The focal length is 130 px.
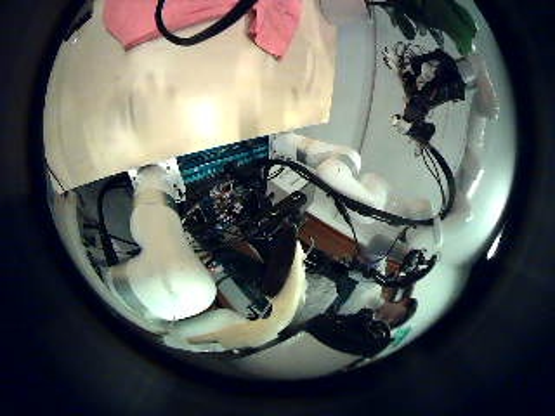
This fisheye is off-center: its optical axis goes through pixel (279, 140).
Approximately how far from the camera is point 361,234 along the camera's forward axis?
1121 mm

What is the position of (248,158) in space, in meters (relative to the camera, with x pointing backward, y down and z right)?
(-0.470, 0.066, -0.112)

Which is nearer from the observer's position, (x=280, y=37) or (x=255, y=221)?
(x=255, y=221)

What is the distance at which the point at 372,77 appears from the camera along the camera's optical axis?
0.839 metres

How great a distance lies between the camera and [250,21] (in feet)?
0.877

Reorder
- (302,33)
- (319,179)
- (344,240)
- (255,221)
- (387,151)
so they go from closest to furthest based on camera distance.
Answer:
(255,221) < (319,179) < (302,33) < (387,151) < (344,240)

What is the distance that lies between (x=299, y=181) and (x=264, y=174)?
0.857 meters

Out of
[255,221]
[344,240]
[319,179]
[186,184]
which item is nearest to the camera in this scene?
[255,221]

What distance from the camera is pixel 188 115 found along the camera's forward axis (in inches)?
9.79

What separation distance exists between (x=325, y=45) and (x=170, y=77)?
63.9cm

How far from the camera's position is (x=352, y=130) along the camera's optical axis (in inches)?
42.23

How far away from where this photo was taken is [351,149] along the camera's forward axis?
0.352 m

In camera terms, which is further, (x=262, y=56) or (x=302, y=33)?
(x=302, y=33)

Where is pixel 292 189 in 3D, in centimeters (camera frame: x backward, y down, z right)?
(-120.6, 47.2, 12.2)

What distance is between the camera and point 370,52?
0.780 m

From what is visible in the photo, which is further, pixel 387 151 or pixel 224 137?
pixel 387 151

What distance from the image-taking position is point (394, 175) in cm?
86.4

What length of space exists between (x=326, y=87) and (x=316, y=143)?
0.373 meters

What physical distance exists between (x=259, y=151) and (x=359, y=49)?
44.59 inches

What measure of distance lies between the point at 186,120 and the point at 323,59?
0.612m

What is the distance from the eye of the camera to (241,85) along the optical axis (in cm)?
32.1

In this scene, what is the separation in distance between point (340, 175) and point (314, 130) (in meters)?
1.117

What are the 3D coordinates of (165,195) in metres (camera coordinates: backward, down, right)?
(-0.180, 0.100, -0.209)
